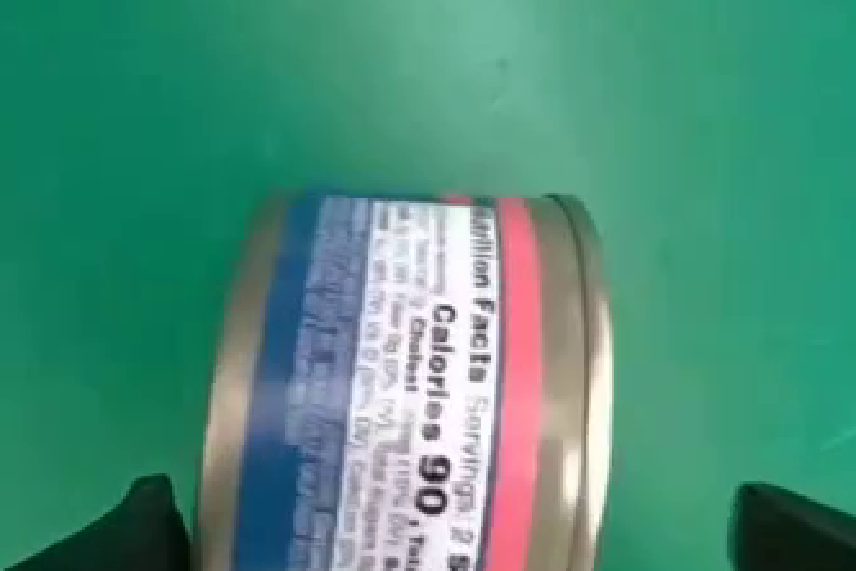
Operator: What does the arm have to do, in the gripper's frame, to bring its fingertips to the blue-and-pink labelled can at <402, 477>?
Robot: 1.0 cm to the left, 1.4 cm up, 1.5 cm back
